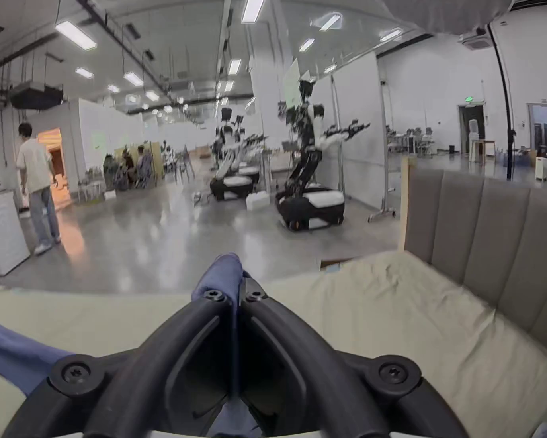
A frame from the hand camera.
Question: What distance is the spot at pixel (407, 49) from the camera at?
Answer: About 5.544 metres from the camera.

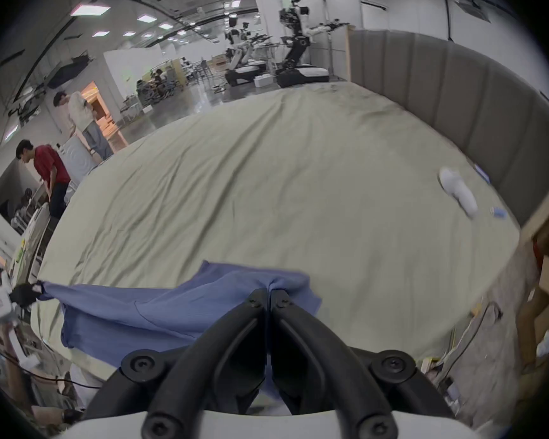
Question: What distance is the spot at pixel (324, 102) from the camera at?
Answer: About 0.615 metres from the camera.

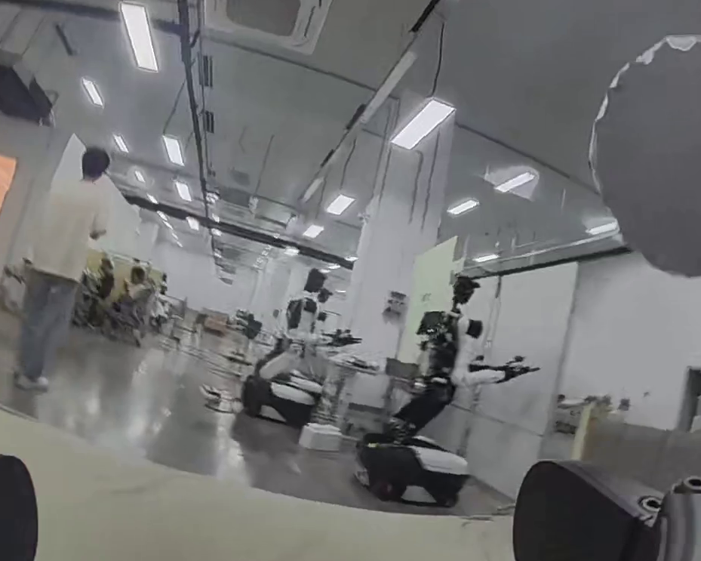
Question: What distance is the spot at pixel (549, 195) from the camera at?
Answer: About 8.698 metres from the camera.

